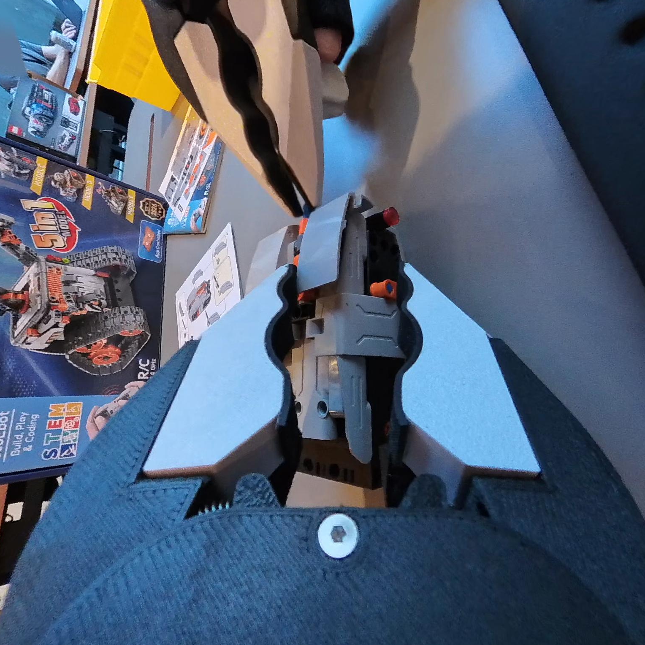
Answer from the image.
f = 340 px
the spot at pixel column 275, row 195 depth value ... 16.2 cm
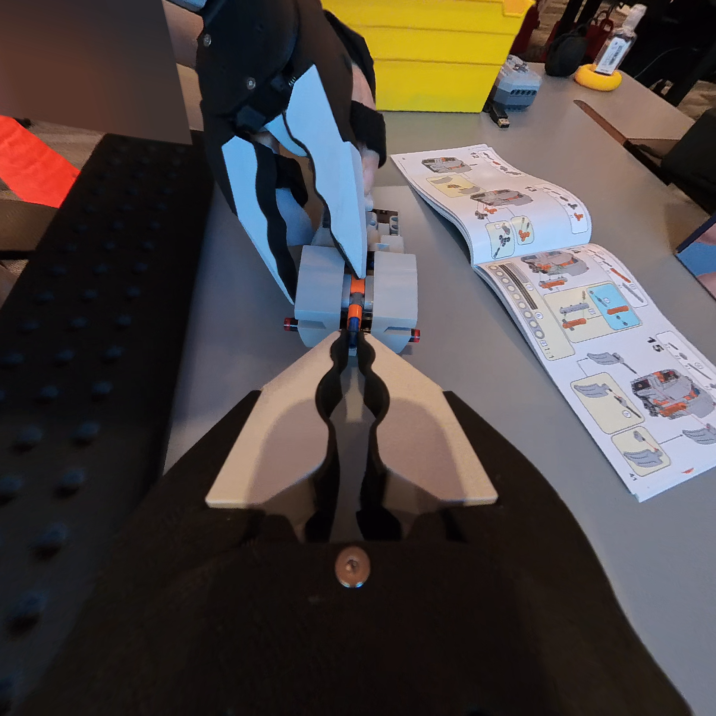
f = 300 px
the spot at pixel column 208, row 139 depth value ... 18.3 cm
